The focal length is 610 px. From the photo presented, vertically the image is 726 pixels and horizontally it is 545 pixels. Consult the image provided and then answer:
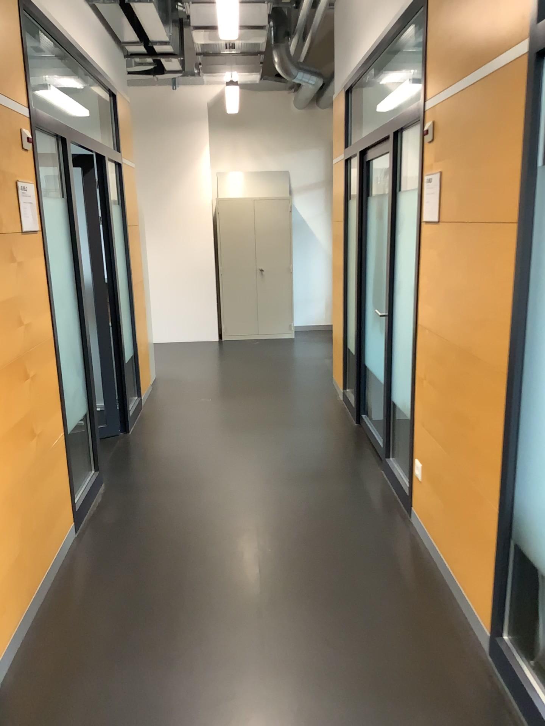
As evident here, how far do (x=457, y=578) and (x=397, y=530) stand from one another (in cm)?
60

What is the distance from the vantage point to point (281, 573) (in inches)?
110

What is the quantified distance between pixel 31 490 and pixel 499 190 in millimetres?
2146

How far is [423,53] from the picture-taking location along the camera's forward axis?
2812 millimetres

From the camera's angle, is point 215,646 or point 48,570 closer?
point 215,646

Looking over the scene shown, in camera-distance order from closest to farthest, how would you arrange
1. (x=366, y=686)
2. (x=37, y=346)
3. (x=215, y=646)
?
1. (x=366, y=686)
2. (x=215, y=646)
3. (x=37, y=346)

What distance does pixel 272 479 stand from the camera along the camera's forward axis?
12.5 feet

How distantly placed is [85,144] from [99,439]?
6.78 feet

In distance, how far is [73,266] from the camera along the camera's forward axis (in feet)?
11.9

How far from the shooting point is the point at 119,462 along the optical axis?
4117mm

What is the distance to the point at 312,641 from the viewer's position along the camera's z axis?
2.35 m

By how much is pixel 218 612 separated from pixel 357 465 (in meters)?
1.70

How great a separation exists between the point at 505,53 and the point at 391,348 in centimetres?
200

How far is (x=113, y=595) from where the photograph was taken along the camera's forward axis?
2662 millimetres

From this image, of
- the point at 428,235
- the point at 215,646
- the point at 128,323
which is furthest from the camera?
the point at 128,323

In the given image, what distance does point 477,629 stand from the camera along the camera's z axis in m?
2.36

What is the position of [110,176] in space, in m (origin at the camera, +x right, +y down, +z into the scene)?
(-1.16, -1.29, 4.36)

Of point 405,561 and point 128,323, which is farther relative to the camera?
point 128,323

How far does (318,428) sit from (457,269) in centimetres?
245

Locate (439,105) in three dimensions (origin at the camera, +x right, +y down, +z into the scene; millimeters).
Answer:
(712, -1057, 2557)

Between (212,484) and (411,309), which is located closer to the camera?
(411,309)

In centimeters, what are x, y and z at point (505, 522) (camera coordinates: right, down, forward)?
(81, 57, 209)

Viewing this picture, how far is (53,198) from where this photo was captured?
127 inches
